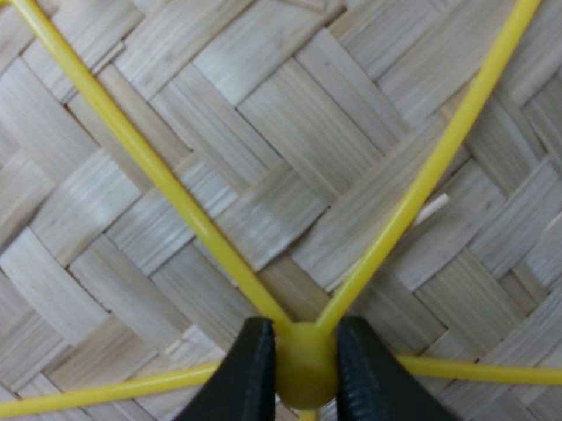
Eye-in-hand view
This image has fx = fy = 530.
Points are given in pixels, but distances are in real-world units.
Operator: Estimate the distance that separates pixel x=219, y=377 and pixel x=150, y=109.
Robot: roughly 0.067 metres
Operator: Please compute the straight-line distance between pixel x=555, y=111 and pixel x=31, y=280.
Robot: ~0.134 metres
Operator: how far pixel x=155, y=137 from pixel x=224, y=196
Robot: They're about 0.021 metres apart.
